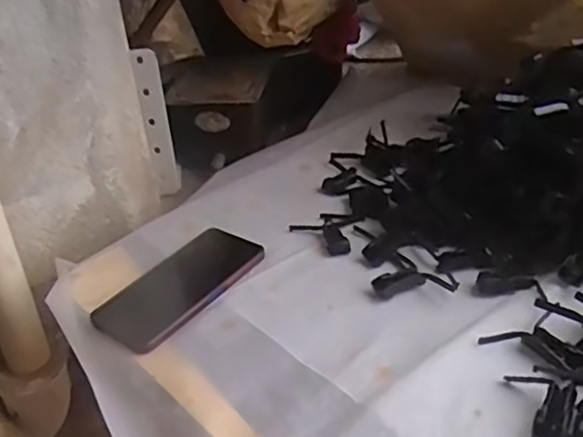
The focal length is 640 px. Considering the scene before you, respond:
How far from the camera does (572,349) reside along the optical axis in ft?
1.580

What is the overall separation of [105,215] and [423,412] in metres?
0.452

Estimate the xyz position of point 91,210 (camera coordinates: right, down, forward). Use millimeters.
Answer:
(-232, -10, 732)

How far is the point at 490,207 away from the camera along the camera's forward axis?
596 mm

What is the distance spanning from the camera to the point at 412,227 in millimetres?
626

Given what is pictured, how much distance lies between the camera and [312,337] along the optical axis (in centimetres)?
52.9

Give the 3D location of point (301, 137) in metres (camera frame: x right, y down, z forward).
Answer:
(0.013, -0.105, 0.827)

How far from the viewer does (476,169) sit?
0.605 meters

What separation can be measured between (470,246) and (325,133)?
11.45 inches

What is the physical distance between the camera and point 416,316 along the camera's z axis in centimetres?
54.2

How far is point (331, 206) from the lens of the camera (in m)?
0.691

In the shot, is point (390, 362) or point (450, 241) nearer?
point (390, 362)

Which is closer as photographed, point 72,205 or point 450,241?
point 450,241

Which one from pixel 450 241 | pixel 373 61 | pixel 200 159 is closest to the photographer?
pixel 450 241

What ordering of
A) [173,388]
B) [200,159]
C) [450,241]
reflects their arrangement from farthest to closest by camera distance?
[200,159] → [450,241] → [173,388]

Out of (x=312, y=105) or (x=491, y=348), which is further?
(x=312, y=105)

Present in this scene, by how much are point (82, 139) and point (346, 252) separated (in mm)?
315

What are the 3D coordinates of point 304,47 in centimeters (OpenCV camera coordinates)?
(1.8, -23.7, 88.6)

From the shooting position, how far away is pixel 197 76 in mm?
857

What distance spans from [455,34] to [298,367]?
0.503 m

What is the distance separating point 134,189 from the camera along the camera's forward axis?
0.750m

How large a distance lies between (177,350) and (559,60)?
46.0cm

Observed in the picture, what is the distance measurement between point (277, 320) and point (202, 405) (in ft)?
0.344
